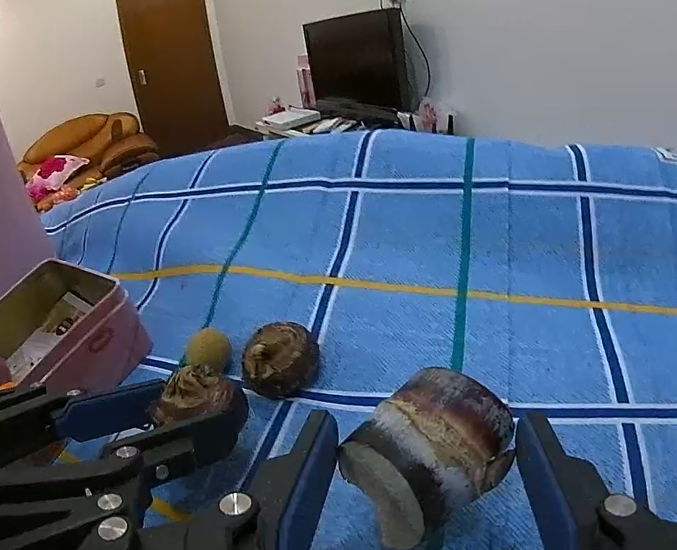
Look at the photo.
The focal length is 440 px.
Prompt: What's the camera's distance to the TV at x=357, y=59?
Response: 1.747m

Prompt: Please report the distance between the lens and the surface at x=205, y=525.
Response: 0.068m

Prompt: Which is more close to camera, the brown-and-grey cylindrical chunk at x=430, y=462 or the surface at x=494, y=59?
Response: the brown-and-grey cylindrical chunk at x=430, y=462

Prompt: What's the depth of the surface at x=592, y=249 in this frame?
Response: 0.225m

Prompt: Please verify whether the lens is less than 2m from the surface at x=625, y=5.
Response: yes

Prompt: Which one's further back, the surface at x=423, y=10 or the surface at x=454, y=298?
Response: the surface at x=423, y=10

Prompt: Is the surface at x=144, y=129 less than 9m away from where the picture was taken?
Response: yes

